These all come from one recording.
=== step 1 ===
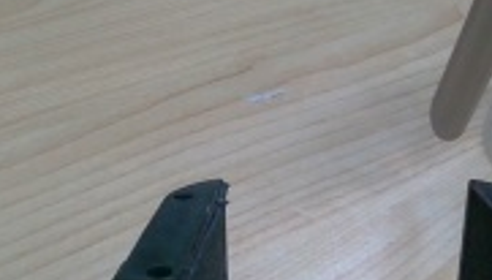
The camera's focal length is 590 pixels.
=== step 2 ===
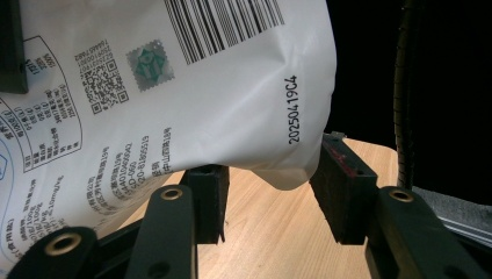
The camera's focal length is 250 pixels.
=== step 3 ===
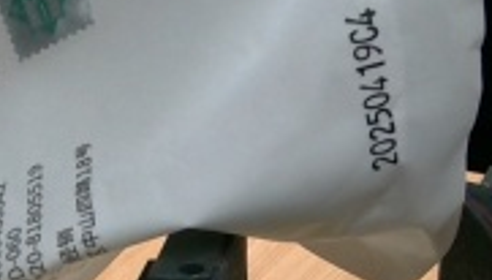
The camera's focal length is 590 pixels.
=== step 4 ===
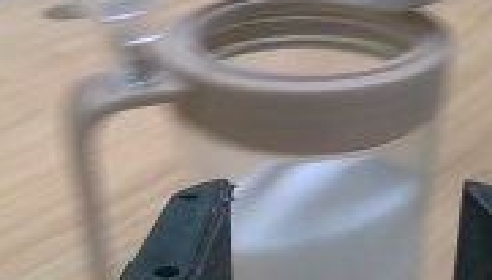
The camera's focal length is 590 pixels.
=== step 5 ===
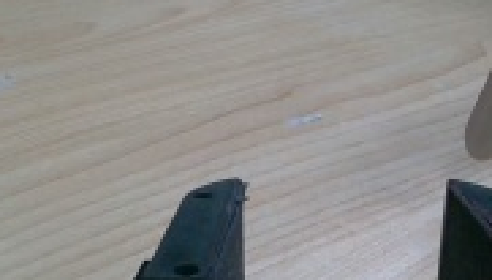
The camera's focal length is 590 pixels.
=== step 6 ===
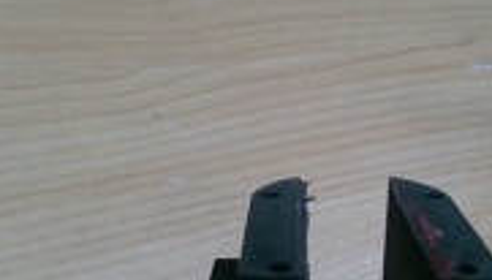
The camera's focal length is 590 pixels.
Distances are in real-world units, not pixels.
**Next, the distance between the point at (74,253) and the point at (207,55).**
Roughly 10.4 centimeters.

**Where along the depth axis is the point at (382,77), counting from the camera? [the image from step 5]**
Around 28.0 centimeters.

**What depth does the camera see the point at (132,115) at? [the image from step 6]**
The depth is 19.8 centimeters.

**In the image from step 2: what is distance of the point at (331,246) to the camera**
Around 23.0 centimeters.

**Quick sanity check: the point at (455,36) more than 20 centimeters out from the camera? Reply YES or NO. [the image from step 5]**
YES

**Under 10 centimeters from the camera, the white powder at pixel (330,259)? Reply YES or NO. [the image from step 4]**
NO

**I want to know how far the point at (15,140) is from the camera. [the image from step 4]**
About 31.9 centimeters from the camera.

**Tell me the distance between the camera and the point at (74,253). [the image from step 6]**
It's 15.3 centimeters away.

